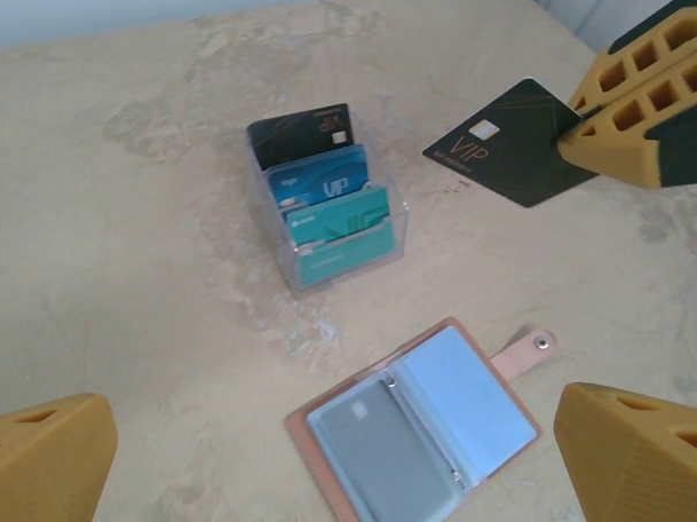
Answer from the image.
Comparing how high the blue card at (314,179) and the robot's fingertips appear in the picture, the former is higher.
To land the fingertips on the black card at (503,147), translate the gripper 0.076 meters right, 0.025 meters up and 0.125 meters forward.
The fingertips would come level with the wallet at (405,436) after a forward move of 0.144 meters.
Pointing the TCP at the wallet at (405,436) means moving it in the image down.
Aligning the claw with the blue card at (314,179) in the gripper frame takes 0.012 meters left and 0.036 meters down.
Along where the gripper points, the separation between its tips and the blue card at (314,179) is 0.268 meters.
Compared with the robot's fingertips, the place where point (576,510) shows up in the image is lower.
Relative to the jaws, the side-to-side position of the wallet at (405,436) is 0.052 meters right.
